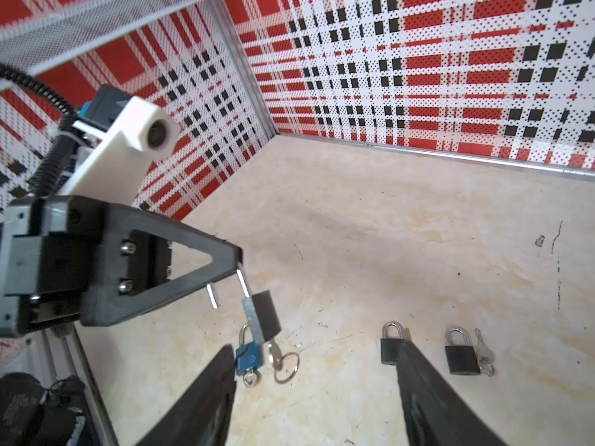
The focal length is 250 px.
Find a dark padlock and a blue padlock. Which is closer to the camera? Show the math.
Dark padlock: pixel (462, 356), depth ~ 30.0 cm
Blue padlock: pixel (248, 358), depth ~ 37.1 cm
Depths: 30.0 < 37.1
Closer: dark padlock
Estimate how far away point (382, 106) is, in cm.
62.1
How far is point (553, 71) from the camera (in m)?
0.401
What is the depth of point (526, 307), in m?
0.322
